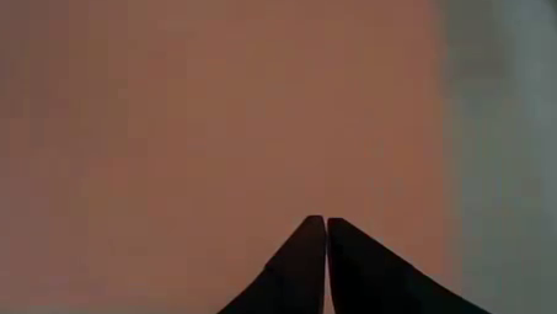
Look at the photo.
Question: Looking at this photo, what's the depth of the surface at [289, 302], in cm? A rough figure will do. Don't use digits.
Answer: six centimetres

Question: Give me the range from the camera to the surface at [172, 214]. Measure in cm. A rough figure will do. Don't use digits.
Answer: seventeen centimetres

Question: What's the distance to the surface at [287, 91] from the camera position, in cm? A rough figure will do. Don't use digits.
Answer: eighteen centimetres

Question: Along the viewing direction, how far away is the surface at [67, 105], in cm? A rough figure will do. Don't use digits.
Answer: eighteen centimetres

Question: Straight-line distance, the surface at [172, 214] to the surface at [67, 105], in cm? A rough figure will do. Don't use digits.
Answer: seven centimetres

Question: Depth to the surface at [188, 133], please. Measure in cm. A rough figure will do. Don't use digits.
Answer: eighteen centimetres

